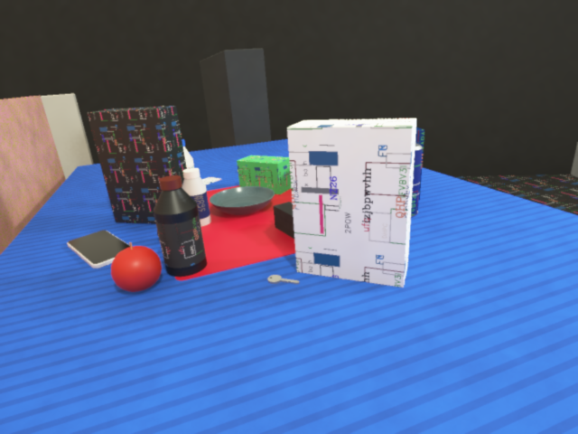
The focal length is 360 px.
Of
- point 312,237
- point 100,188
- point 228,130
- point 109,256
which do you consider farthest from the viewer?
point 228,130

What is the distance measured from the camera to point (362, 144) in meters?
0.424

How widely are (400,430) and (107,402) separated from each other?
260mm

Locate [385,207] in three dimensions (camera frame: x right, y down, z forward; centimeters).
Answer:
(11.7, -1.2, 44.2)

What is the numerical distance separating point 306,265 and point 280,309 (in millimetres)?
91

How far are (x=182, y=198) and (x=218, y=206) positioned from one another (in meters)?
0.217

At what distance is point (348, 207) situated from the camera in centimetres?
46.0

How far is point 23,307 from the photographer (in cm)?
48.9

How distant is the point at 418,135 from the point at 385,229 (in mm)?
346

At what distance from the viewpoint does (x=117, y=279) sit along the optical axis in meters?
0.480

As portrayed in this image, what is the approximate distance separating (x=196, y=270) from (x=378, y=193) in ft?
0.946

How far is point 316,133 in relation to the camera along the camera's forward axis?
440 mm

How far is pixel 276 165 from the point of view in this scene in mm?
841

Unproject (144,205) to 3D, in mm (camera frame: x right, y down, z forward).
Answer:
(-290, -23, 731)

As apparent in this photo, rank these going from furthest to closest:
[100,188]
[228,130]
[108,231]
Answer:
[228,130]
[100,188]
[108,231]

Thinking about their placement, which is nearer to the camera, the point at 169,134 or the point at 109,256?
the point at 109,256

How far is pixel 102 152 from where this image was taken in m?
0.707

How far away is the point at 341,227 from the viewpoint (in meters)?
0.474

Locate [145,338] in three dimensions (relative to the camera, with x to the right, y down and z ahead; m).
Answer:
(-0.163, 0.138, 0.413)

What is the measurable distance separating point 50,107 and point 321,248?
2123mm

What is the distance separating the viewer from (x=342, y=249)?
0.485 meters

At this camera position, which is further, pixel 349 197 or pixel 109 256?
pixel 109 256
